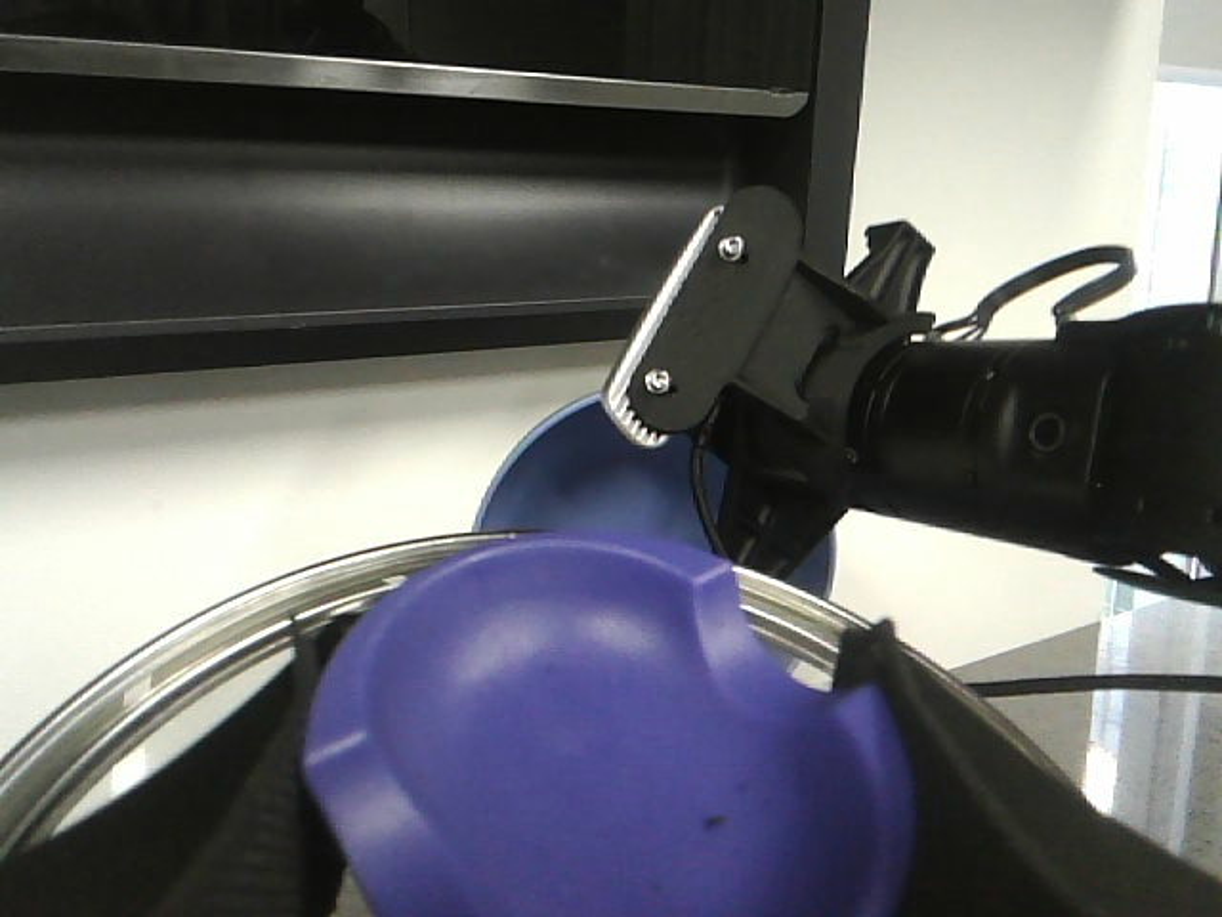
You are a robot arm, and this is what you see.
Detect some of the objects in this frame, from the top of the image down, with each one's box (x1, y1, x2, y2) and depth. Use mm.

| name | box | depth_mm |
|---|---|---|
| black shelf | [0, 0, 867, 382] | 411 |
| blue bowl | [474, 395, 834, 596] | 386 |

